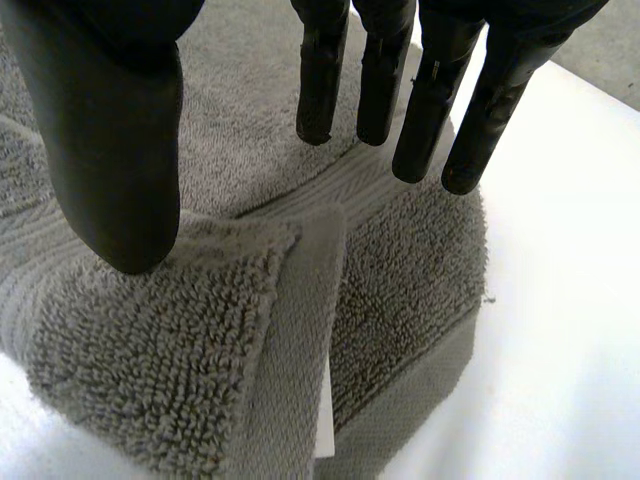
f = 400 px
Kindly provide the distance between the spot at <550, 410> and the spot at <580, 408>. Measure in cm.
1.6
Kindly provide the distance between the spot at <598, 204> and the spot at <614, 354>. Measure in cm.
12.8
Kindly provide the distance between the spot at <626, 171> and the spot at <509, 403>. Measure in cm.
27.5
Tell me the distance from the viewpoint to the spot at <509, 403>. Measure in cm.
15.4
